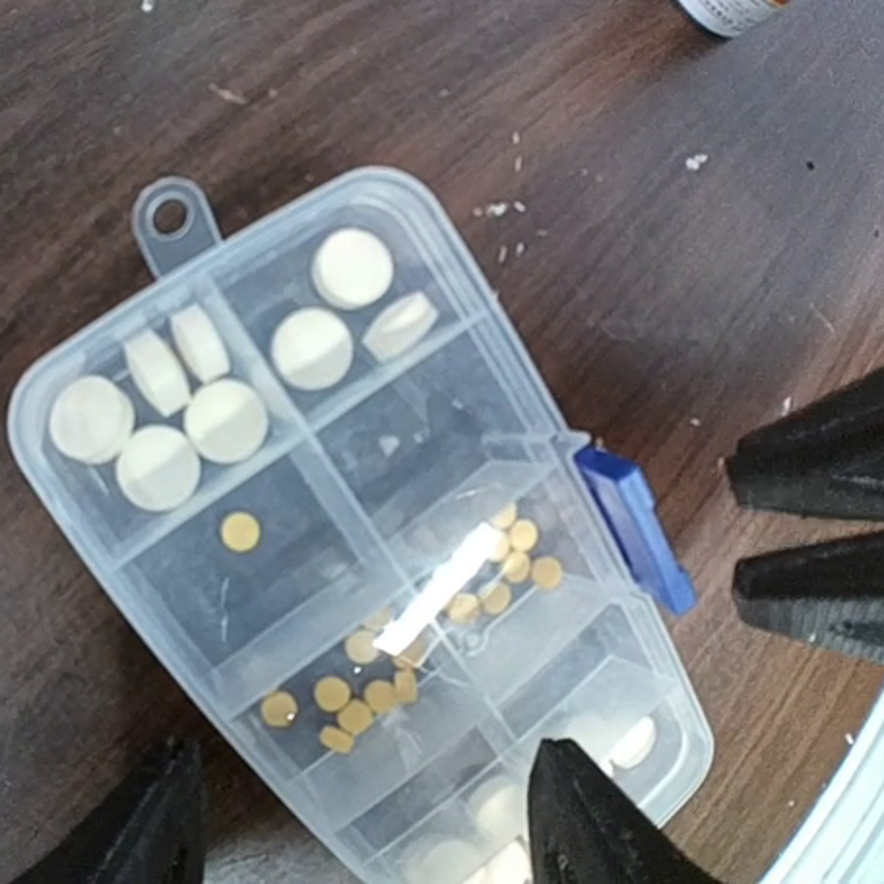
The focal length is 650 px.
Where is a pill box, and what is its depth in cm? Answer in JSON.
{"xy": [406, 491], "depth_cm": 10.6}
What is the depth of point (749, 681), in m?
0.14
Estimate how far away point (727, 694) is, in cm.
13.4
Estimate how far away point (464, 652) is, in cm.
10.7
